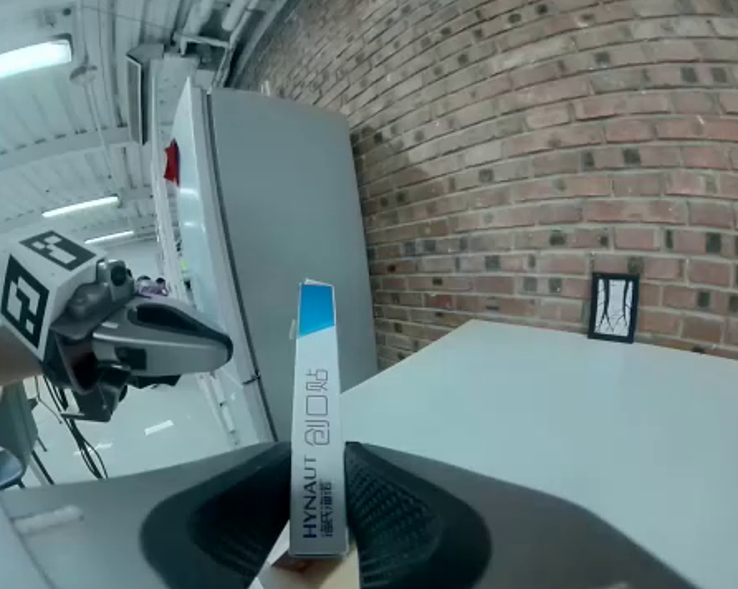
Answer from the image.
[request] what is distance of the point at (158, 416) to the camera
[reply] Close to 139.2 cm.
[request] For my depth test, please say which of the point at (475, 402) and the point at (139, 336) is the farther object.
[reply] That's the point at (475, 402).
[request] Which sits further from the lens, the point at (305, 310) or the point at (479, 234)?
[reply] It's the point at (479, 234).
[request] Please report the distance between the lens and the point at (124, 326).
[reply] 12.8 cm.
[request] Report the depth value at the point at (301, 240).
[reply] Maybe 72.6 cm.
